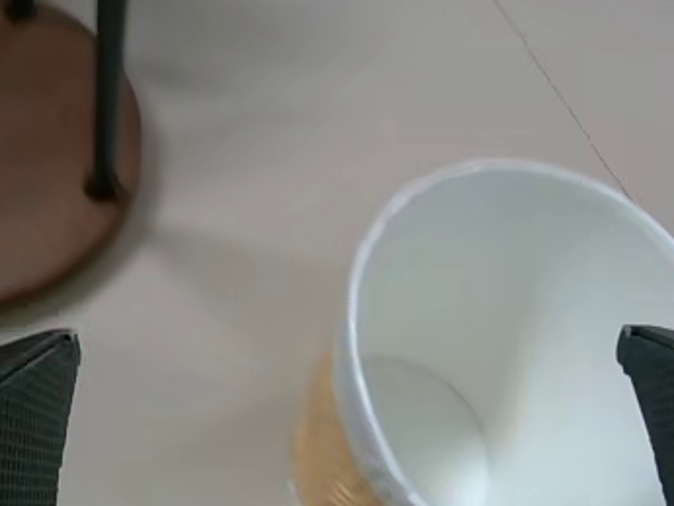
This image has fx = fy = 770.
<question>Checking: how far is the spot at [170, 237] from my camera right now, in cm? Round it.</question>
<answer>Approximately 22 centimetres</answer>
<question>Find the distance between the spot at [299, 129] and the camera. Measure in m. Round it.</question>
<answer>Approximately 0.25 metres</answer>
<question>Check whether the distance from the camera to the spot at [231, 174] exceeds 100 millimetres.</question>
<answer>Yes</answer>
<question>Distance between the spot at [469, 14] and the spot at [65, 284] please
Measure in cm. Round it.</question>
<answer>Approximately 18 centimetres</answer>
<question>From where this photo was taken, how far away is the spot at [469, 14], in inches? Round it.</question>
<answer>Approximately 12 inches</answer>
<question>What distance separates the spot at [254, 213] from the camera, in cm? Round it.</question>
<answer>Approximately 23 centimetres</answer>
